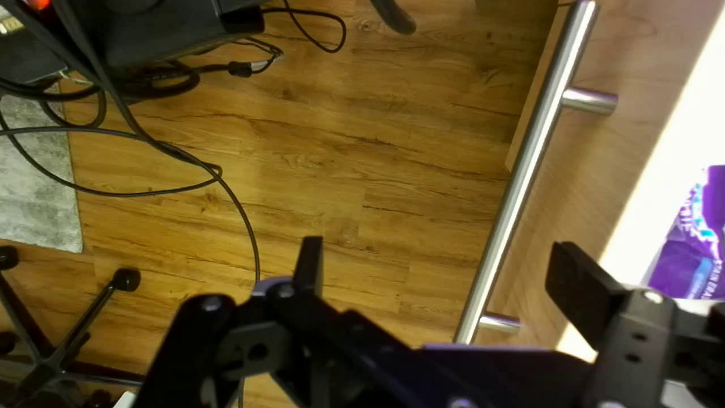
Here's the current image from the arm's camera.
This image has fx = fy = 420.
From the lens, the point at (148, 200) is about 1131 millimetres away.
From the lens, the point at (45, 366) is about 1239 millimetres away.
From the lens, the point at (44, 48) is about 232 millimetres away.
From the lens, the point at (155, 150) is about 1070 millimetres away.
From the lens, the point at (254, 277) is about 1192 millimetres away.
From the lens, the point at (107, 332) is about 1345 millimetres away.
